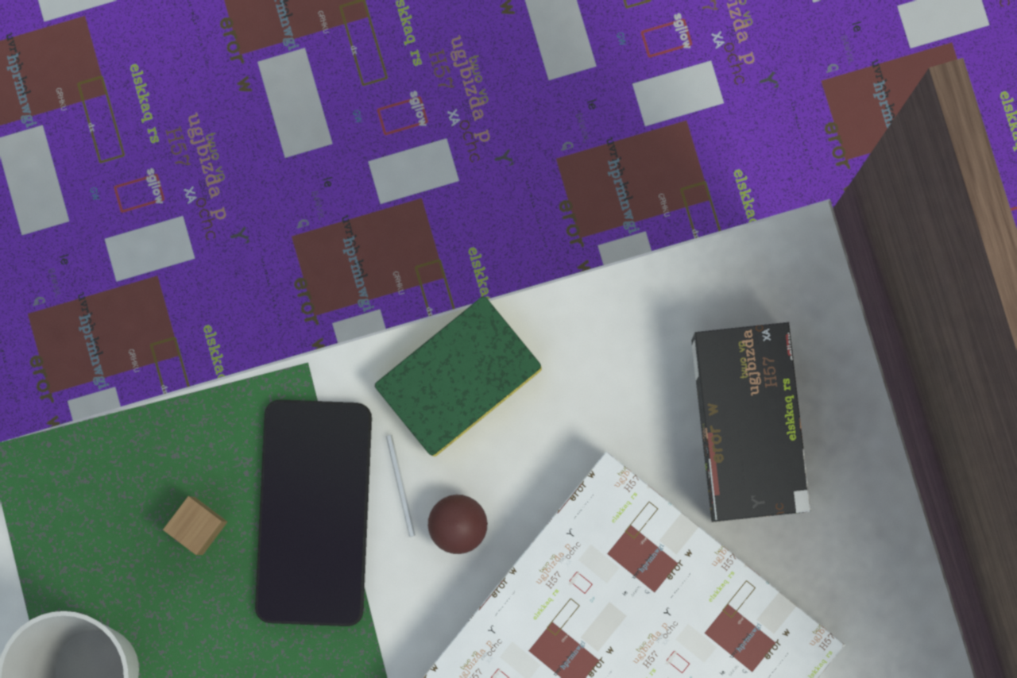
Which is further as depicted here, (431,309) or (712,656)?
(431,309)

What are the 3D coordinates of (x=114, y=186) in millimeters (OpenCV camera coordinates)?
(-403, -156, 2574)

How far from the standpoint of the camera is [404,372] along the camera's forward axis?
1.79 metres

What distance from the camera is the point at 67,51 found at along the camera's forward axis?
2.59 metres

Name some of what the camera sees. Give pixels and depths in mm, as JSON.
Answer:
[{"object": "cube", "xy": [195, 525], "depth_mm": 1787}]

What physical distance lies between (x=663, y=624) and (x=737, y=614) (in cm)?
5.2

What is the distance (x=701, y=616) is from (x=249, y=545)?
13.04 inches

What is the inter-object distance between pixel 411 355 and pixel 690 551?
0.24 meters

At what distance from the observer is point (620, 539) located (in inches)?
69.10

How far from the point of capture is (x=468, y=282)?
2.55m

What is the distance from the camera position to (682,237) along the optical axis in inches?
100.33

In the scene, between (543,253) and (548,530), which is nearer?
(548,530)

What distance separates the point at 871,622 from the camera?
70.67 inches

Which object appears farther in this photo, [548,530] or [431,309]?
[431,309]

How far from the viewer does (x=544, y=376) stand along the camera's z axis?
5.965 feet

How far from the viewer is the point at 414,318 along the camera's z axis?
255.1 cm

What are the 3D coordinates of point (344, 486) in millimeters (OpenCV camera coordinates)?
(-118, 106, 1807)

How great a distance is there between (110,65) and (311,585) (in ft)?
3.10
